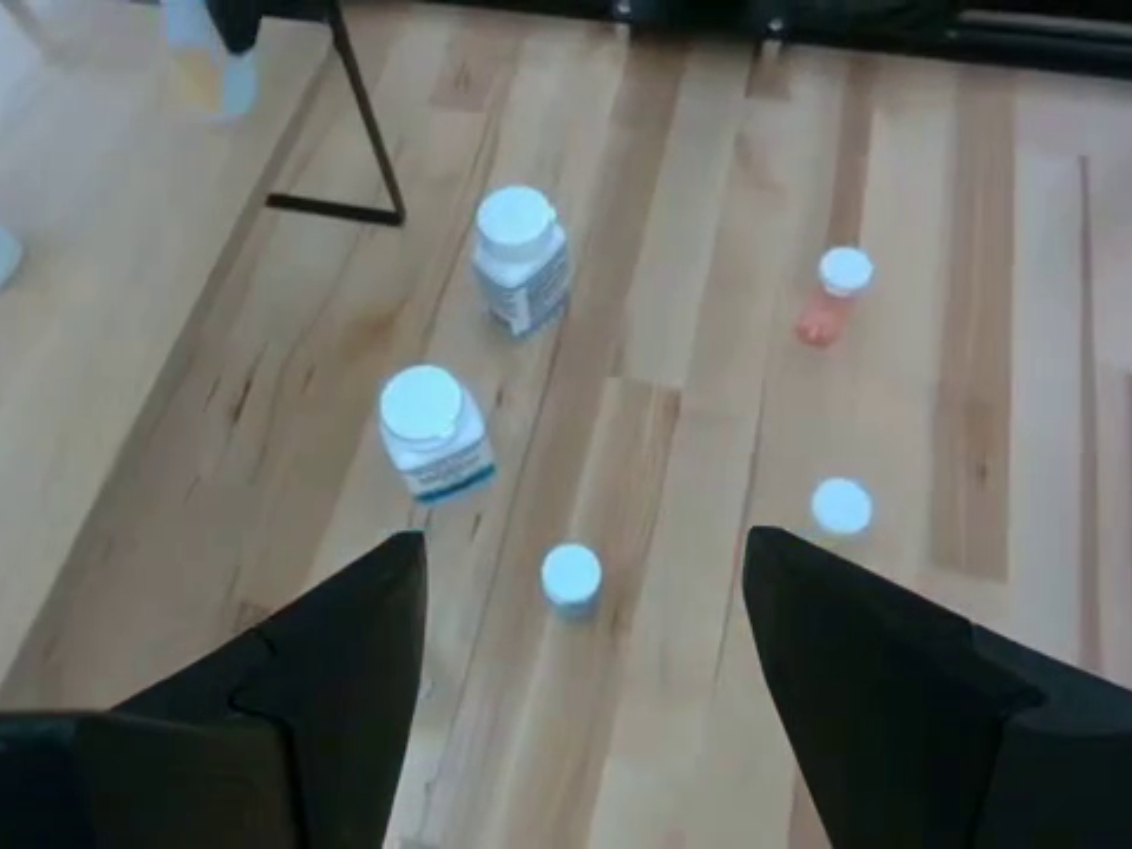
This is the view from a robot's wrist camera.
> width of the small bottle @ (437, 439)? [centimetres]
5 cm.
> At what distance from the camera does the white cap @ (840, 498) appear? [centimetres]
35 cm.
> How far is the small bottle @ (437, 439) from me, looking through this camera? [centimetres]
36 cm.
